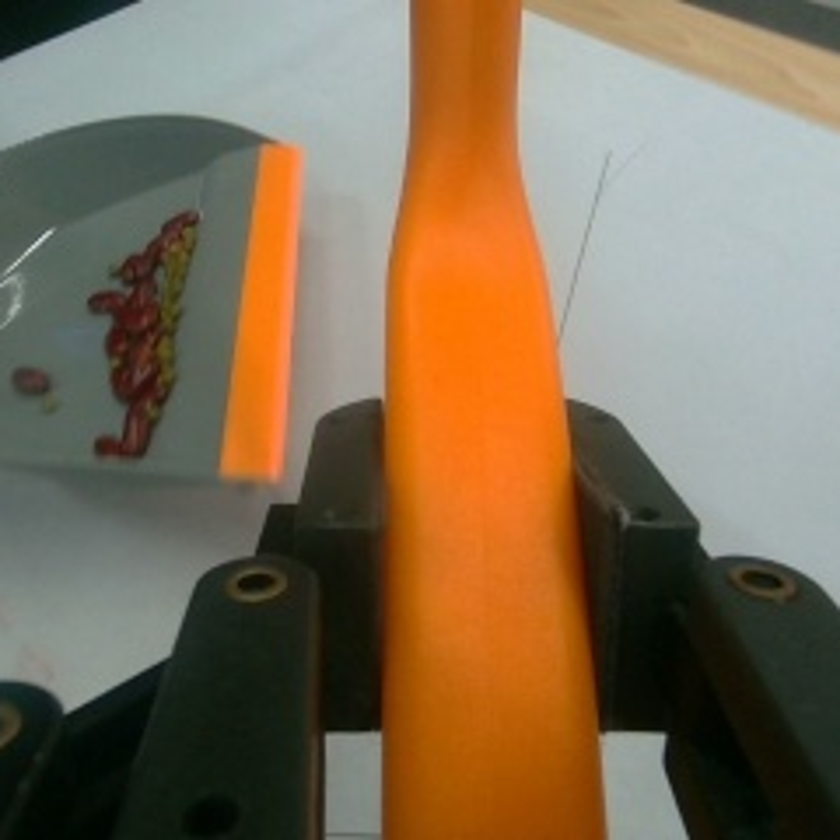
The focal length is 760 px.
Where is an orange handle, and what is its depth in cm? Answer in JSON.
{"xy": [491, 694], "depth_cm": 7.6}
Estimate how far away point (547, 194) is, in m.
0.34
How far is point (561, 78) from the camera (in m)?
0.39
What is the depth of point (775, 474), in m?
0.24
